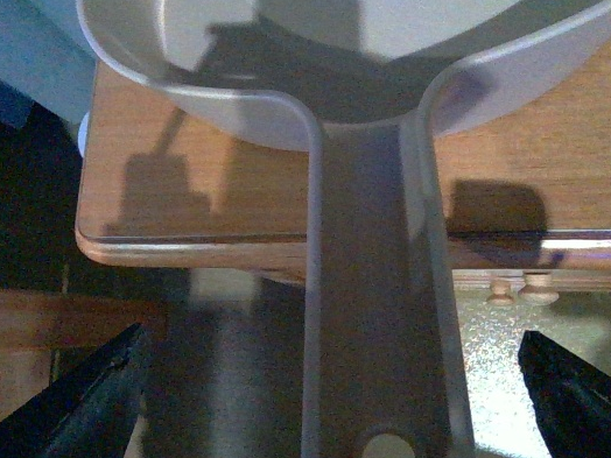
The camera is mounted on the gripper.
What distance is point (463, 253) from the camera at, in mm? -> 174
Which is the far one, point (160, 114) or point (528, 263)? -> point (160, 114)
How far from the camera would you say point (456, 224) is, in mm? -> 170
